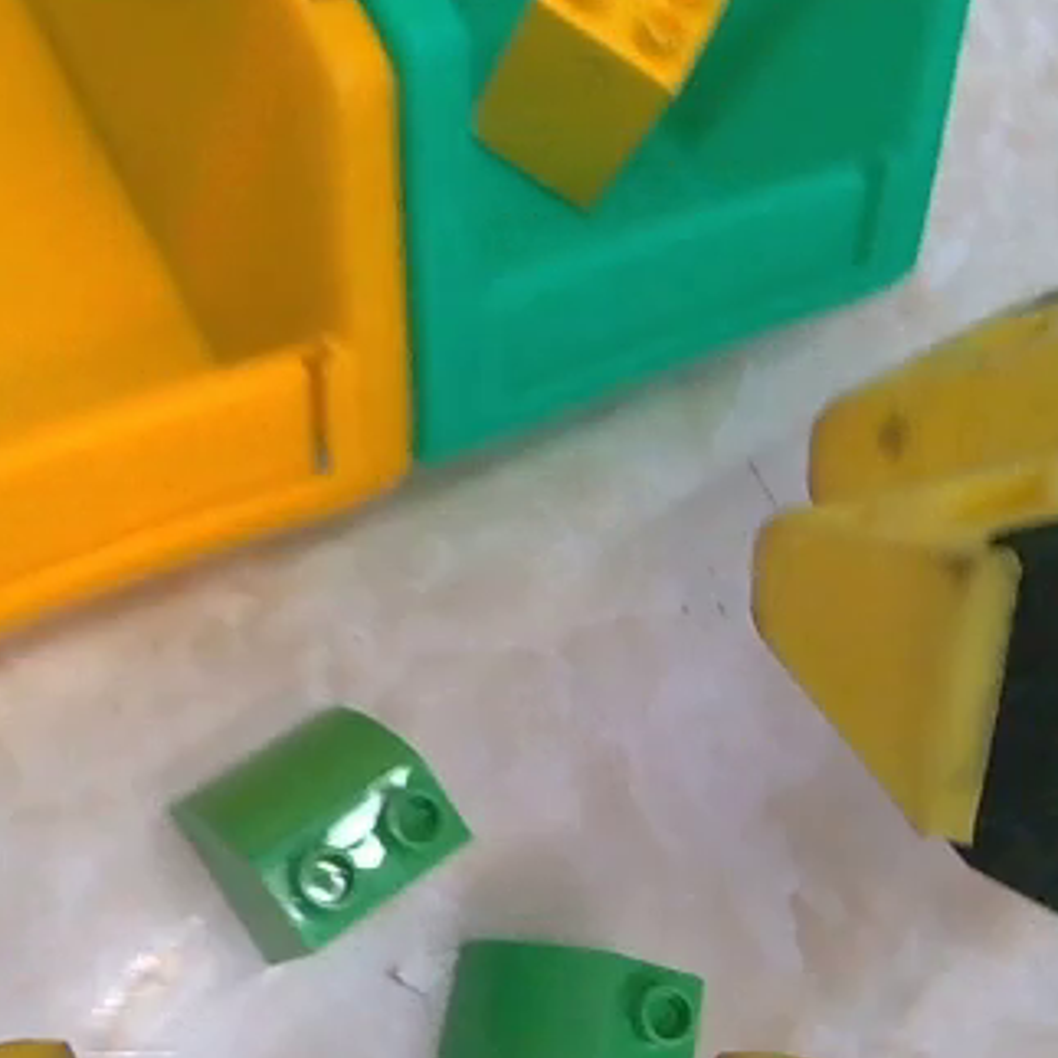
Query: Scanning the photo bottom row first and moving up, which gets encountered later, the green brick at x=329, y=820 or the yellow brick at x=620, y=18?
Result: the yellow brick
Query: Between the yellow brick at x=620, y=18 and the green brick at x=329, y=820, which would max() with key set to pixel x return, the yellow brick at x=620, y=18 or the green brick at x=329, y=820?
Result: the yellow brick
Query: To get the green brick at x=329, y=820 sliding toward the yellow brick at x=620, y=18, which side of it do I hit, left or right, camera view?
Result: left
Query: Tearing strips off a print of this image starting at its top, which of the green brick at x=329, y=820 or the yellow brick at x=620, y=18 is torn away first?
Result: the yellow brick
